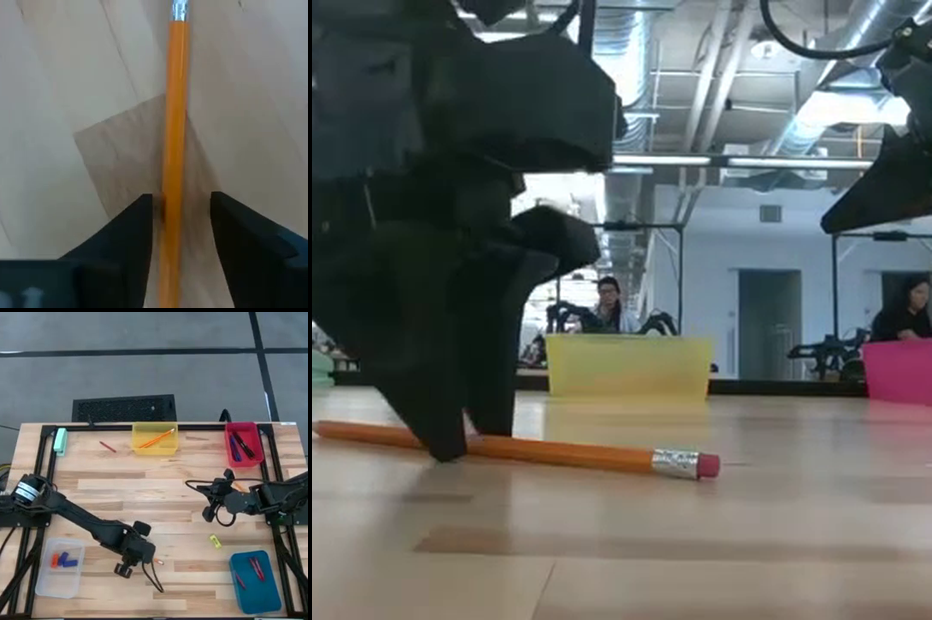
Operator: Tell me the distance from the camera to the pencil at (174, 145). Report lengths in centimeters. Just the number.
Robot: 9.9
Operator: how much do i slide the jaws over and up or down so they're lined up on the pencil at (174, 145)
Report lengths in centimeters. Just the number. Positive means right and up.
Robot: [-0.3, 2.5]
